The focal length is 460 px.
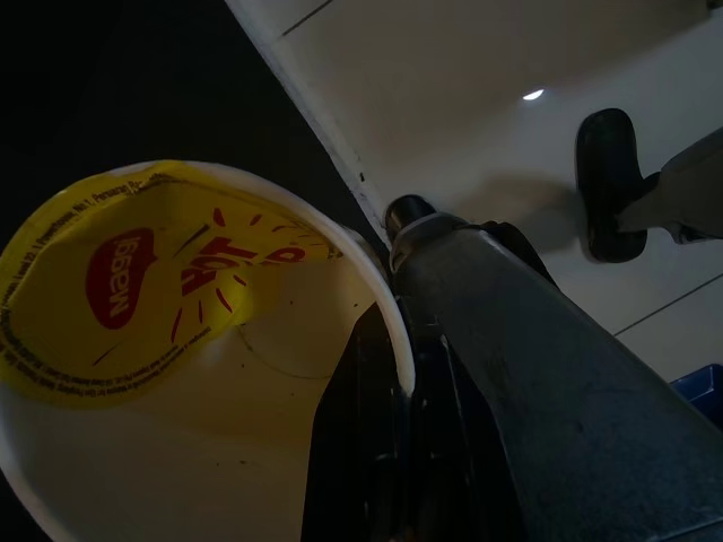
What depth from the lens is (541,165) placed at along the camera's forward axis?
23.12 inches

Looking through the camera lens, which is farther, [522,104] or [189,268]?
[522,104]

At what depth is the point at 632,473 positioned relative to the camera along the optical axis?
9.7 centimetres

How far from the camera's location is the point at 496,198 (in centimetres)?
59.8

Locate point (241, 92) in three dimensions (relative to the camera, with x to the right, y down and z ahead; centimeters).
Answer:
(-14.9, -21.3, 55.0)

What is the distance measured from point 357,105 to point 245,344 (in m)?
0.473

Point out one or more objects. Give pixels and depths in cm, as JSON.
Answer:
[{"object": "yellow-lidded noodle cup", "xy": [171, 340], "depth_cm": 11.6}]

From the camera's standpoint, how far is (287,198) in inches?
2.76

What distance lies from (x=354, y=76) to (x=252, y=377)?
0.488 meters

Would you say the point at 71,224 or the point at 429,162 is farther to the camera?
the point at 429,162

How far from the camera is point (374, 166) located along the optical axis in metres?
0.583

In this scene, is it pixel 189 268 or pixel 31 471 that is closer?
pixel 31 471

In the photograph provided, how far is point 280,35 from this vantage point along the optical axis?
1.754ft

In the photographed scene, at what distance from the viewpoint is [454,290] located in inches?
7.55

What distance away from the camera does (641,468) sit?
3.83 inches

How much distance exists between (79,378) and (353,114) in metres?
0.520

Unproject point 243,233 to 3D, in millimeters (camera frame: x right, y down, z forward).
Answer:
(-26, -8, 98)
